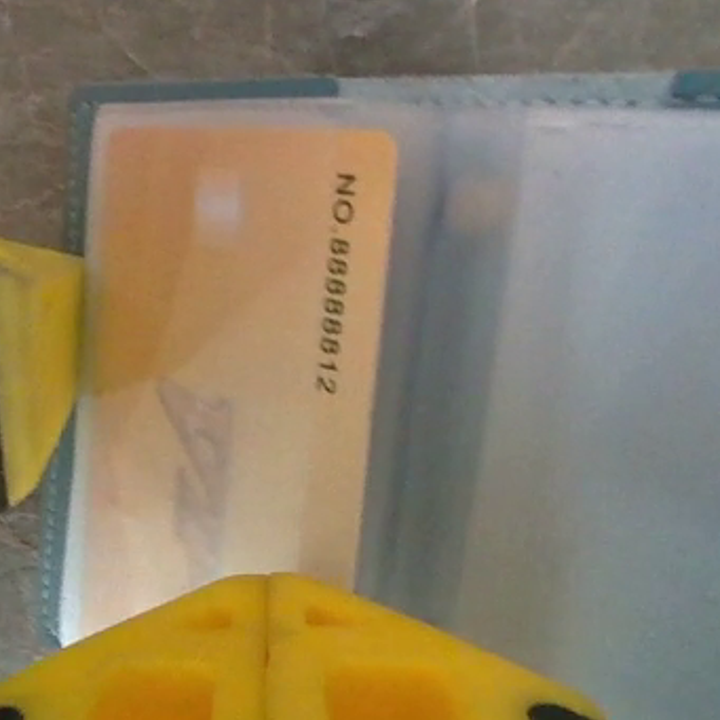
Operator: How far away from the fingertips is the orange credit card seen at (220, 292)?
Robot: 0.040 m
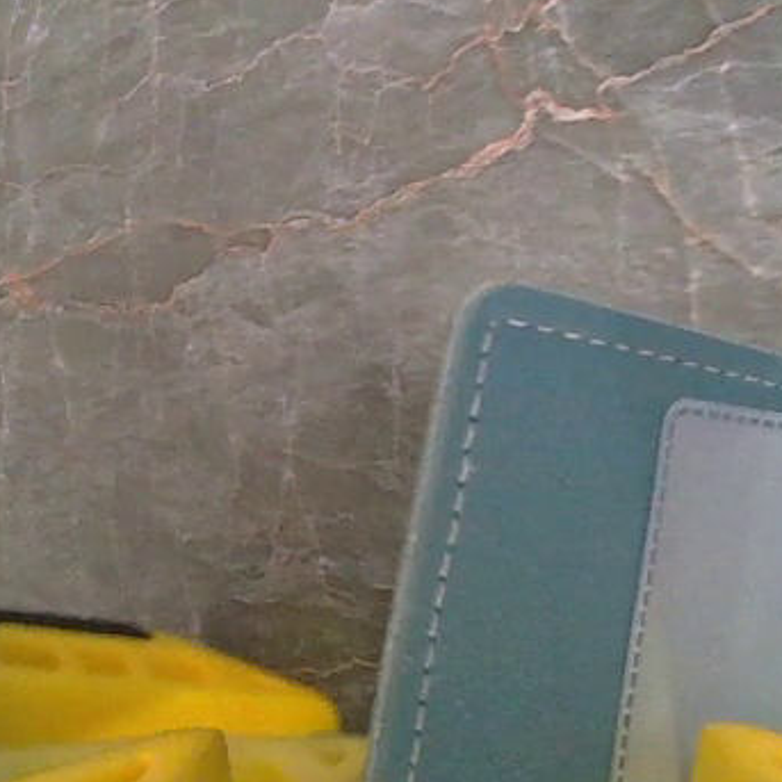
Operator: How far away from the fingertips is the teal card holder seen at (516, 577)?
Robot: 0.020 m
